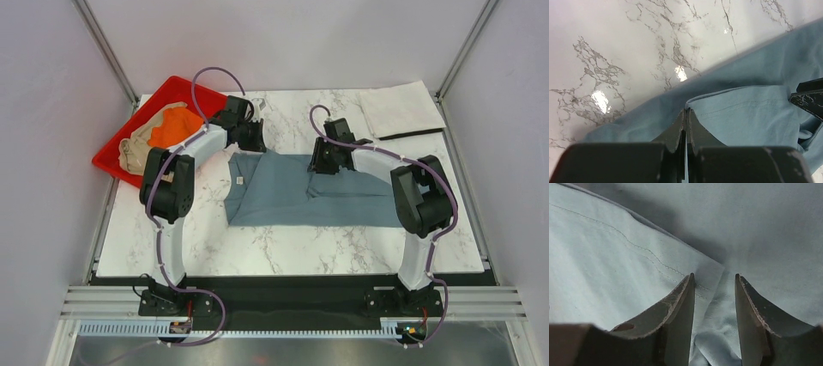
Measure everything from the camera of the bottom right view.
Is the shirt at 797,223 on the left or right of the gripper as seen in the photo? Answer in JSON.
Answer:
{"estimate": "right"}
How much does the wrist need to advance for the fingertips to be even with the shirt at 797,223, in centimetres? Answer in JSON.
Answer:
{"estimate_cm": 1.7}
